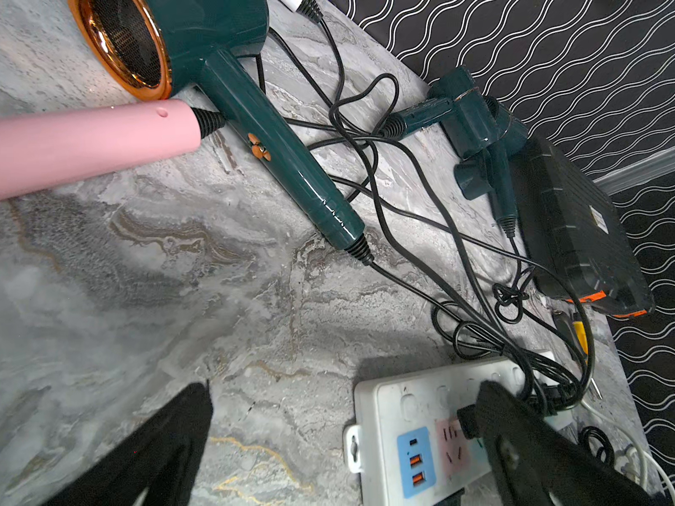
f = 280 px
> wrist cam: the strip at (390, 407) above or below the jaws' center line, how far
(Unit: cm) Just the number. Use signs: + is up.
-10.3
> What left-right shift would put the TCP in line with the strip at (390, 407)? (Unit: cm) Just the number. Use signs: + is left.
-3.2
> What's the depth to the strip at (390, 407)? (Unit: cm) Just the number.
20.2
